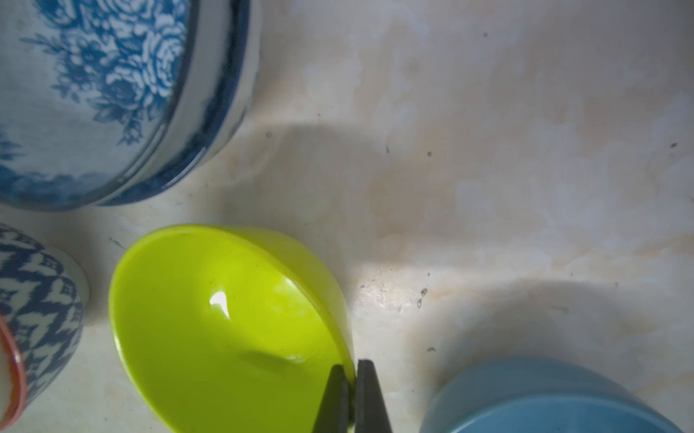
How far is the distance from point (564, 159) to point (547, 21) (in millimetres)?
52

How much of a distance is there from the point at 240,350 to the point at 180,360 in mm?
30

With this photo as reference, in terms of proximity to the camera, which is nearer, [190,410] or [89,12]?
[89,12]

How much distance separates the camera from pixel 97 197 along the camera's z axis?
0.085 metres

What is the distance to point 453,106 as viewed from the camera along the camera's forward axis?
108 millimetres

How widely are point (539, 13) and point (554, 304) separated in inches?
4.87

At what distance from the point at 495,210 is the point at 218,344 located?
6.39 inches

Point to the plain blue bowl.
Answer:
(544, 397)

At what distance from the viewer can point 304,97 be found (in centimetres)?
11.4

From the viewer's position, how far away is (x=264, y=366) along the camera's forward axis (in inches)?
5.60

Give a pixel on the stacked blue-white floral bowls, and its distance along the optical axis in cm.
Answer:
(94, 74), 10.0 cm

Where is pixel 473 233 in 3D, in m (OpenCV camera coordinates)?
(0.064, 0.003, 0.121)

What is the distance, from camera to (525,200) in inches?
4.49

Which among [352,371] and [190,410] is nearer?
[352,371]

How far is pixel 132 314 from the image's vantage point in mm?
108

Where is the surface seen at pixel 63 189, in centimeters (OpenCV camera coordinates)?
(-10.6, -1.3, 9.2)

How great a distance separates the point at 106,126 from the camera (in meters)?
0.100

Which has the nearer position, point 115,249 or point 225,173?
point 225,173

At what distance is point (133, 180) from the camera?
0.269 feet

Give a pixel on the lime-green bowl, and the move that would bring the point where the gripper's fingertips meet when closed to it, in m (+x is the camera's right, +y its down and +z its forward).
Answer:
[225, 330], offset (-0.068, 0.005, 0.043)
